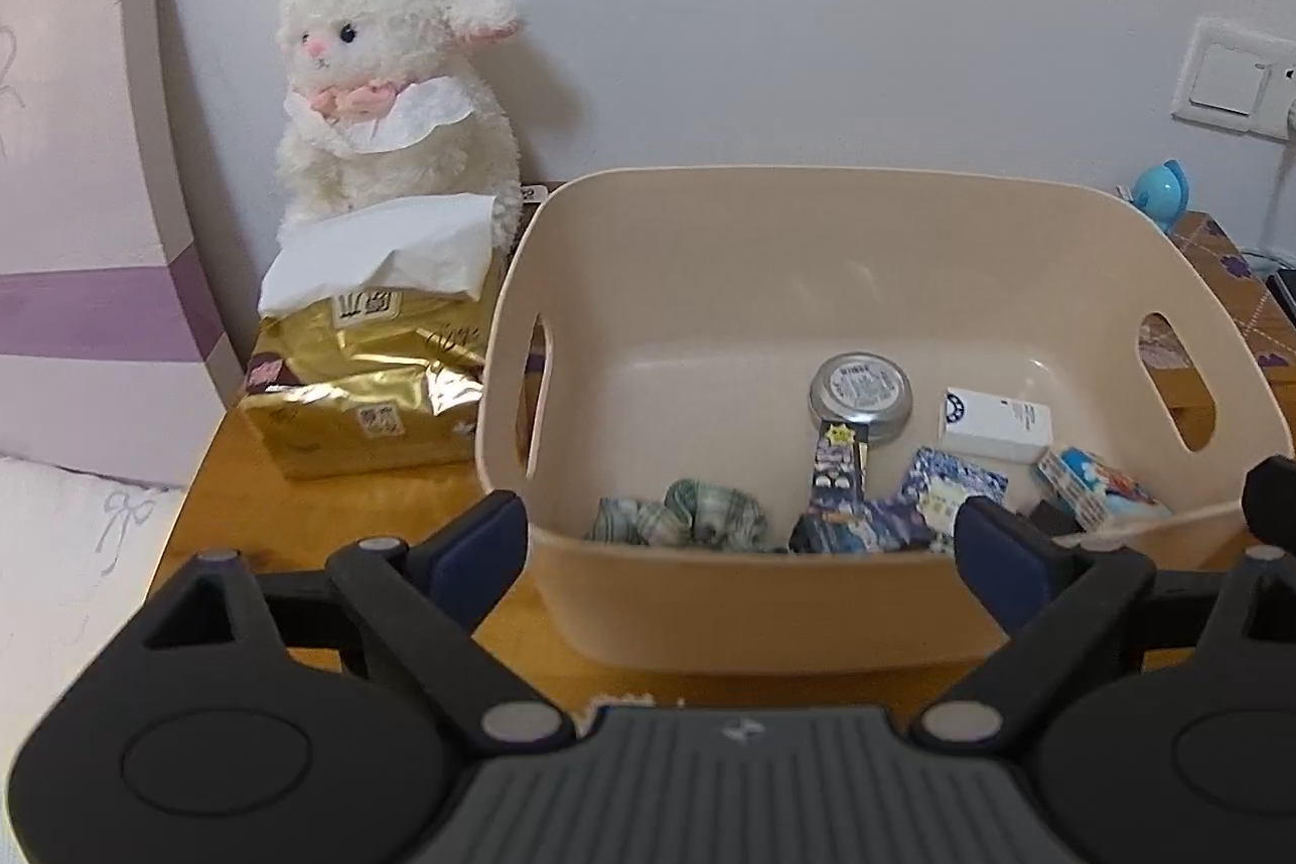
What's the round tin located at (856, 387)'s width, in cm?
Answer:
The round tin located at (856, 387): about 5.2cm.
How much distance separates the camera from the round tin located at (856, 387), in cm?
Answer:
It's about 37.8cm away.
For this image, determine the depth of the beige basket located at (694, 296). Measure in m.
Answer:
0.388m or so.
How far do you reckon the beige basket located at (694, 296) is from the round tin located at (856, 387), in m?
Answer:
It comes to 0.095m.
